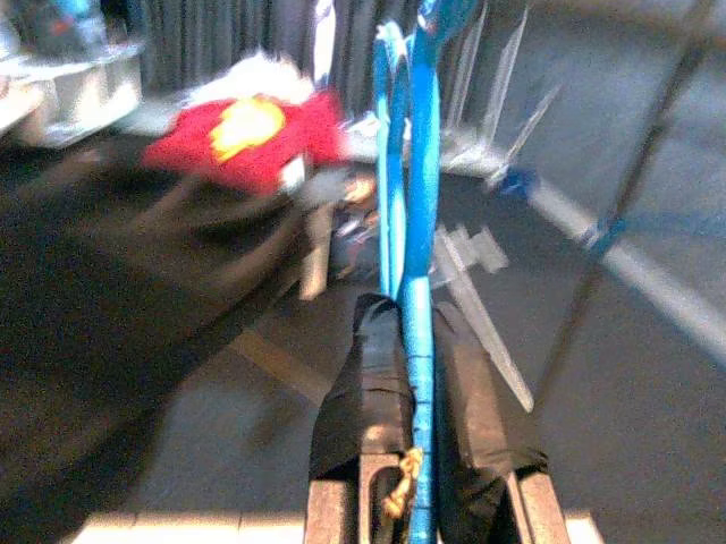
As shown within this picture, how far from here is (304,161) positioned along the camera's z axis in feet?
3.837

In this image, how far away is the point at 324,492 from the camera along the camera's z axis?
60 mm

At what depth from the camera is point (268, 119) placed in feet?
4.220

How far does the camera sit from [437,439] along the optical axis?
2.78 inches

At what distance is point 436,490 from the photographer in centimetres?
7.0

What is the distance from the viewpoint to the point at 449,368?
0.076 metres

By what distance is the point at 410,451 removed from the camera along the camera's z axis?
0.063m

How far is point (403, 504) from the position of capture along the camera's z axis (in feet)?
0.199

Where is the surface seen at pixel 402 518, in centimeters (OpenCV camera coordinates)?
(0.5, 3.3, 6.0)

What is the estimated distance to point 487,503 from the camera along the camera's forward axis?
6.1 centimetres

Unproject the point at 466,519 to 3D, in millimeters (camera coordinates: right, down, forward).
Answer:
(14, 35, 64)

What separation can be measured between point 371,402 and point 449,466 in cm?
1.4

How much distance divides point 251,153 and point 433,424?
120.1cm

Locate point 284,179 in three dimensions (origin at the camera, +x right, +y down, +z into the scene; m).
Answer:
(-0.194, -0.216, 1.108)

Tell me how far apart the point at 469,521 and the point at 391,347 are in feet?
0.094
